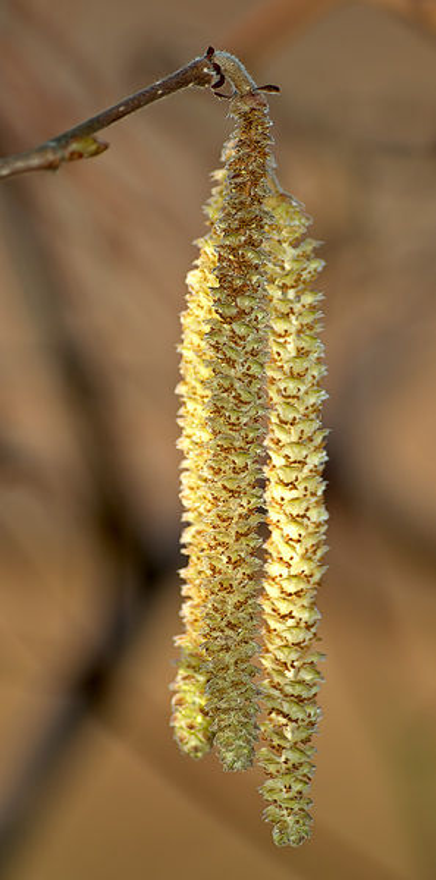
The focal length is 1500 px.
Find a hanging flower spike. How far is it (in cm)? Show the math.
Location: (238, 437)
Edges: (226, 766), (250, 91)
Apparent size = sqrt((250 - 226)^2 + (766 - 91)^2) = 675 px
Real size: about 5.6 cm
Depth = focal length * real size / apparent size = 1500 * 5.6 / 675 = 12.4 cm
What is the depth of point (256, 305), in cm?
12.3
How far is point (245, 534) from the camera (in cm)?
12.9
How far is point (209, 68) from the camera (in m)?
0.116
